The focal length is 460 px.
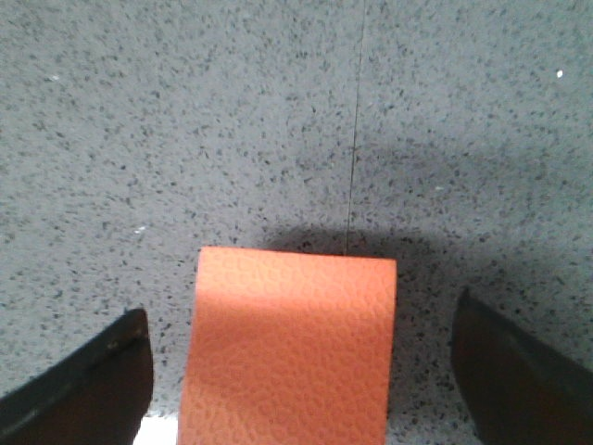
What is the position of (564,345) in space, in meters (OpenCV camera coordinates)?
(0.108, 0.053, 0.183)

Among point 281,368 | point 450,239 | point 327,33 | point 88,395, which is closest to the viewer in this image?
point 88,395

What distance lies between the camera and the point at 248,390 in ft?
0.430

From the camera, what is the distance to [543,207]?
19.7 centimetres

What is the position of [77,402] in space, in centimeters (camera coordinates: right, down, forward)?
(-3.7, 3.3, 8.0)

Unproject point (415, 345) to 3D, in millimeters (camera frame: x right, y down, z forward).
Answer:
(50, 55, 188)

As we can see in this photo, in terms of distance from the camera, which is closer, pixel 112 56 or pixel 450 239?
pixel 450 239

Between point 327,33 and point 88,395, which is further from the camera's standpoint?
point 327,33

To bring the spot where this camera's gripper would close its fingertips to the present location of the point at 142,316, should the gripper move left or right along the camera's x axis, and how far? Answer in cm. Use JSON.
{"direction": "left", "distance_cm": 3.9}

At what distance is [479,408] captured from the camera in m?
0.102

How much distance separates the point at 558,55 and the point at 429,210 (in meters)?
0.097

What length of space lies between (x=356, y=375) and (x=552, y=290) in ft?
0.352

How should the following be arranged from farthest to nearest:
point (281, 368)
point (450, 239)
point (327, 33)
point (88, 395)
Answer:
point (327, 33) > point (450, 239) > point (281, 368) > point (88, 395)

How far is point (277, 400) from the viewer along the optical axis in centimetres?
13.0

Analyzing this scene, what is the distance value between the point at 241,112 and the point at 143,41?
0.067 meters

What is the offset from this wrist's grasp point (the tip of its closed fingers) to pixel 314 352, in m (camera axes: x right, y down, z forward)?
(0.003, 0.009, 0.016)

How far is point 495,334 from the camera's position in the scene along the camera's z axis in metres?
0.093

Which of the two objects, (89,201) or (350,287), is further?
(89,201)

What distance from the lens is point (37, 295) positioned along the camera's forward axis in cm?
20.7

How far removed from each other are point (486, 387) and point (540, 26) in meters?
0.191

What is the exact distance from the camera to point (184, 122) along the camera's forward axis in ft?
0.729

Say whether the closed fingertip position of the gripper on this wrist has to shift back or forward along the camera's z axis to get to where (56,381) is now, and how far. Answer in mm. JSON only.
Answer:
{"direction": "back", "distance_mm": 35}

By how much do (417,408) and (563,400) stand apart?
12.1 centimetres

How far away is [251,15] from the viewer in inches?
9.24

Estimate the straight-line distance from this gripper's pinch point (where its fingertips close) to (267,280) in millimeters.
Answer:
28

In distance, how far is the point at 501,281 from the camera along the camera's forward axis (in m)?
0.191

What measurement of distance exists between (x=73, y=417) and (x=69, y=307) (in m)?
0.141
